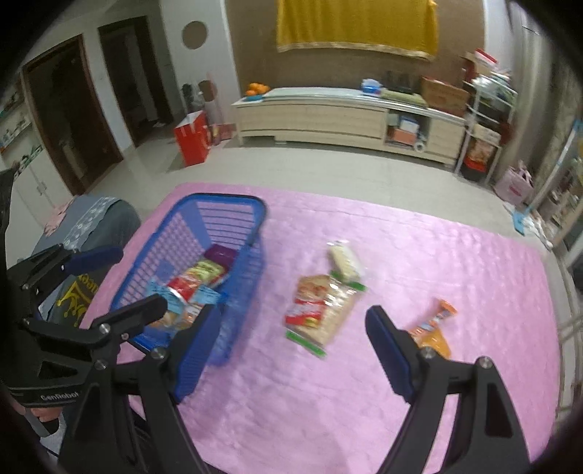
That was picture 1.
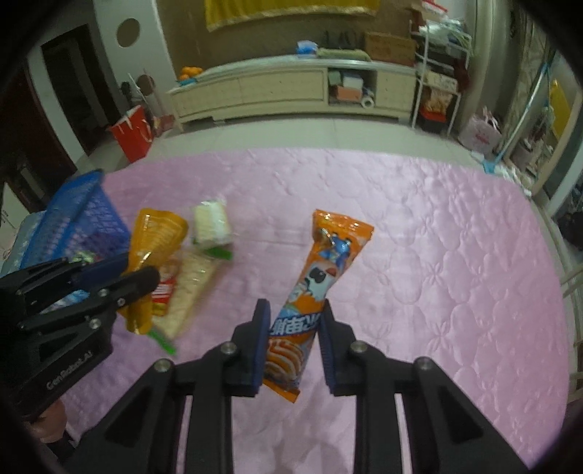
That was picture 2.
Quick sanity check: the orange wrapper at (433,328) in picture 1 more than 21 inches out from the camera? No.
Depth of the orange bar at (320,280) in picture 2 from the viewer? Depth: 4.2 inches.
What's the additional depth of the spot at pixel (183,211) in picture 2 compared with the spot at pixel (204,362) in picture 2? It's 9.5 inches deeper.
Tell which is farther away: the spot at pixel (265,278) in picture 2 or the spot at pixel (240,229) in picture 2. The spot at pixel (240,229) in picture 2.
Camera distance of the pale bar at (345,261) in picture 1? Roughly 14.4 inches.
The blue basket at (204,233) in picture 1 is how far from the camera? Close to 15.9 inches.
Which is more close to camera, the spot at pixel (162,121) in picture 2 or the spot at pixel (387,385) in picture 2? The spot at pixel (387,385) in picture 2 is nearer.
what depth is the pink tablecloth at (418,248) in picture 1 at Roughly 15.4 inches from the viewpoint.
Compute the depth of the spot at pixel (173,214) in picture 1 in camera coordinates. Close to 13.2 inches.
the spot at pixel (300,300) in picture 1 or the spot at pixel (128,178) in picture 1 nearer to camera the spot at pixel (300,300) in picture 1
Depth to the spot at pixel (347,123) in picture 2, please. 47.5 inches from the camera.
